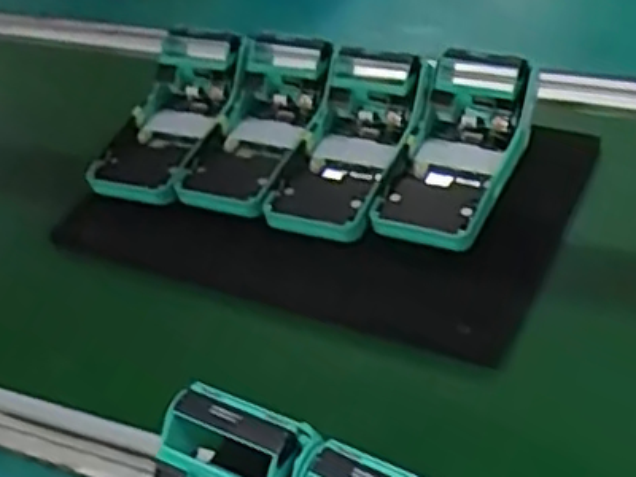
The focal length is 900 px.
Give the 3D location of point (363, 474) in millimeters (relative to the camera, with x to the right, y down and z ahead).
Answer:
(20, 105, 401)

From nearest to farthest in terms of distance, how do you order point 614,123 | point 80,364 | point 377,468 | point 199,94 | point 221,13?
point 377,468
point 614,123
point 199,94
point 80,364
point 221,13

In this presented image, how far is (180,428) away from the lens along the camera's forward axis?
45.2cm

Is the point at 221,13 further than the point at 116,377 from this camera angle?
Yes

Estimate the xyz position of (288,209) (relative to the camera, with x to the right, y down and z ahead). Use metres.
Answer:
(-0.022, -0.022, 0.663)

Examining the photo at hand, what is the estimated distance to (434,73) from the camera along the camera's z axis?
0.701 meters

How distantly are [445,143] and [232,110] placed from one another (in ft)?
0.606

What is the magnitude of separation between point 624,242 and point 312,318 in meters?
0.469

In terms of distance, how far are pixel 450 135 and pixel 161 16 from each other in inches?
22.31

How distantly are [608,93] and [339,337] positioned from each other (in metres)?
0.447

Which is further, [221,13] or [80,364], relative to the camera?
[221,13]

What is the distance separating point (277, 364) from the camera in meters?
1.036

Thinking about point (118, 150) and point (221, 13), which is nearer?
point (118, 150)

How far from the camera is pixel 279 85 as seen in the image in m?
0.745

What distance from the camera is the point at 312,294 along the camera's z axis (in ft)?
3.302

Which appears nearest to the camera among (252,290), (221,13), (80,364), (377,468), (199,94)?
(377,468)

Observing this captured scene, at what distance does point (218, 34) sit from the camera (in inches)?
31.46

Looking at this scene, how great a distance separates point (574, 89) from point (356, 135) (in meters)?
0.177

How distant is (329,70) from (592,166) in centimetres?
21.9

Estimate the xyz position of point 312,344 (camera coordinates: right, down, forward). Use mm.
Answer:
(-7, 124, 1055)

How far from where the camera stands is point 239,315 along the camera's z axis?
100.1 cm

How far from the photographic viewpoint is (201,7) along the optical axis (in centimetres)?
118.7

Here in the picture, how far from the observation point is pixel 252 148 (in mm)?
727
